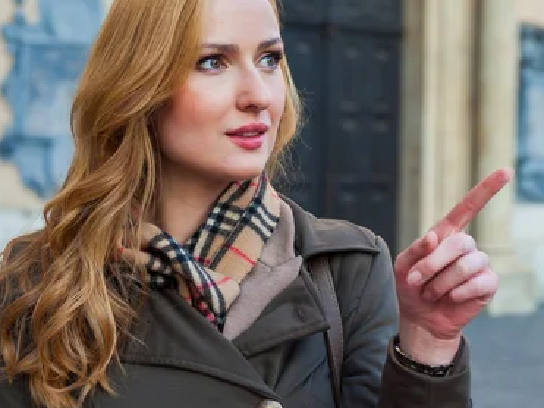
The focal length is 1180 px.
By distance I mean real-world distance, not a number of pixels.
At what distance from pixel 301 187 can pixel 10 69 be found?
305 centimetres

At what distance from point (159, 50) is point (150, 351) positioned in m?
0.47

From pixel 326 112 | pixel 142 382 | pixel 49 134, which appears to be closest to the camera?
pixel 142 382

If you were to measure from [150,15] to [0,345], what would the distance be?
0.58 meters

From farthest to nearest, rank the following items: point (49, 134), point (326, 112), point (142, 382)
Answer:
point (326, 112)
point (49, 134)
point (142, 382)

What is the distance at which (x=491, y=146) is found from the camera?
1093 cm

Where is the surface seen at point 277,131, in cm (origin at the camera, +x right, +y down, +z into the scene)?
(1, -13, 217)

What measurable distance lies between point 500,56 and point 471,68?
372 mm

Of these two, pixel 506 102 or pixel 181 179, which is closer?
pixel 181 179

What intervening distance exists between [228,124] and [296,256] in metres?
0.24

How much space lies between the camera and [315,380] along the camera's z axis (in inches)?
73.0

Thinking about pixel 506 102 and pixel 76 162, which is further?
pixel 506 102

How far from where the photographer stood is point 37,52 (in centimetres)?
872

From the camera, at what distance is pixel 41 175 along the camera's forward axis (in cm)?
877

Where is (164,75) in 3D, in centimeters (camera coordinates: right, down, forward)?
(-17, -21, 190)

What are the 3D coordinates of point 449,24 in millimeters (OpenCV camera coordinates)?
(1645, -1666, 10926)

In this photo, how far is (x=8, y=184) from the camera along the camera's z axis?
28.4 feet

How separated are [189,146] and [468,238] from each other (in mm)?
581

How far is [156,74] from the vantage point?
189 centimetres

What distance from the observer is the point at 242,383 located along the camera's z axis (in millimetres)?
1794

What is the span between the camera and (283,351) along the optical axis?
186cm

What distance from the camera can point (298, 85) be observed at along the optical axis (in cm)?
1048

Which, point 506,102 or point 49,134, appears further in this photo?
point 506,102
